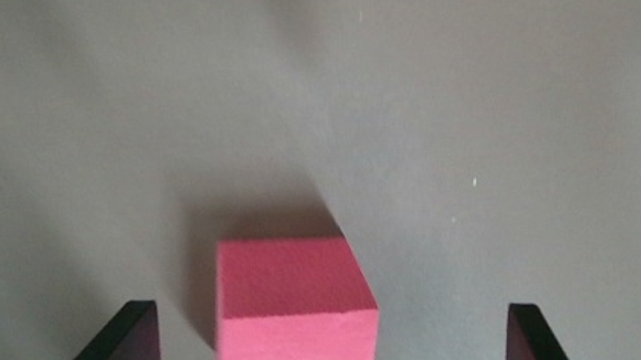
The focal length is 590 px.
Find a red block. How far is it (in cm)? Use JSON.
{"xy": [298, 308], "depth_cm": 22.4}
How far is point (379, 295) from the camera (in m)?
0.30
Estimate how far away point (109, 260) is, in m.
0.26
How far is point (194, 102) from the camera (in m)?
0.24
